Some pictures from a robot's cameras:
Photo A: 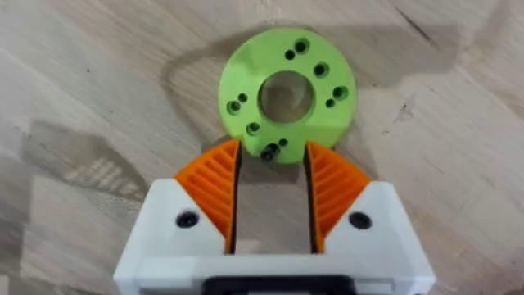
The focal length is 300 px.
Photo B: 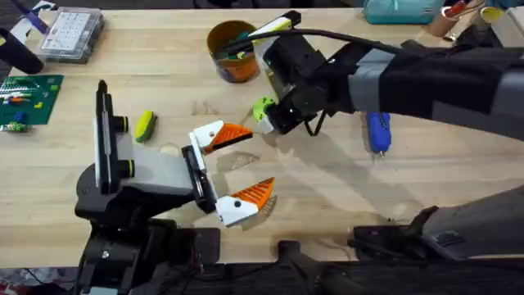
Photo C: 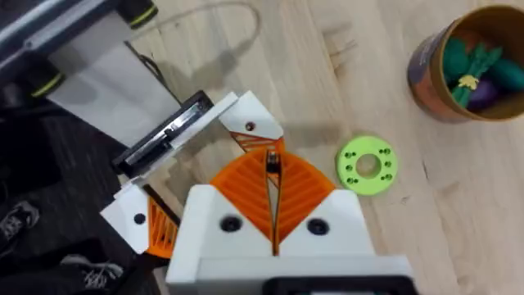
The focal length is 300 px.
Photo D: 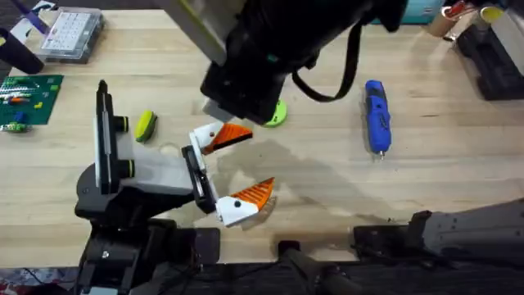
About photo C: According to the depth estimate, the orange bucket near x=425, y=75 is 0.39 m from the camera.
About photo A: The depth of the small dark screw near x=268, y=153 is 0.21 m.
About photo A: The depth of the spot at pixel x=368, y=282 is 0.11 m.
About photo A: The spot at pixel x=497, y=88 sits 0.21 m from the camera.
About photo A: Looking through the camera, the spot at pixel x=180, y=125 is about 0.22 m away.
